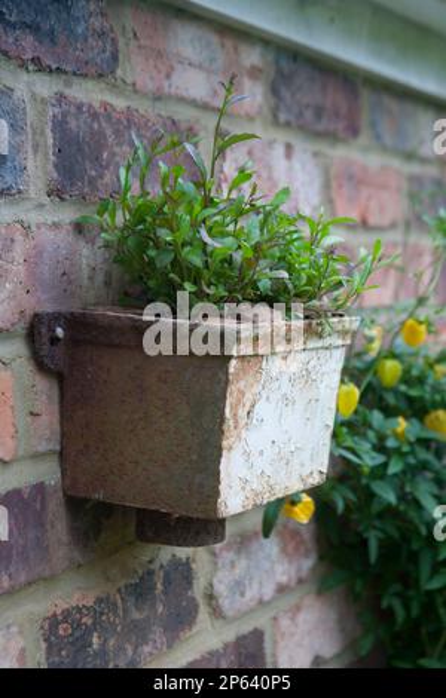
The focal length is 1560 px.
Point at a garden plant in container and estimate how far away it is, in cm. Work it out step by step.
Position in the image: (214, 382)
Endpoints: (188, 542), (232, 83)
Size in pixels = sqrt((232 - 188)^2 + (542 - 83)^2) = 461 px
True size: about 31.9 cm
Depth = focal length * true size / size in pixels = 1560 * 31.9 / 461 = 107.9 cm
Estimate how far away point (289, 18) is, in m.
1.30
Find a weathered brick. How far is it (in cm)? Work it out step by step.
Position in the image: (122, 621)
Endpoints: (45, 652), (192, 593)
Size in pixels = sqrt((192 - 45)^2 + (652 - 593)^2) = 158 px
True size: about 12.0 cm
Depth = focal length * true size / size in pixels = 1560 * 12.0 / 158 = 118.5 cm
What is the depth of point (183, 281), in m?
1.08
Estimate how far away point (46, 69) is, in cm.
107.7
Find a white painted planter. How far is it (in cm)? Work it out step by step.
Position in the image: (191, 416)
Endpoints: (63, 404), (330, 428)
Size in pixels = sqrt((330 - 63)^2 + (428 - 404)^2) = 268 px
True size: about 18.6 cm
Depth = focal length * true size / size in pixels = 1560 * 18.6 / 268 = 108.3 cm
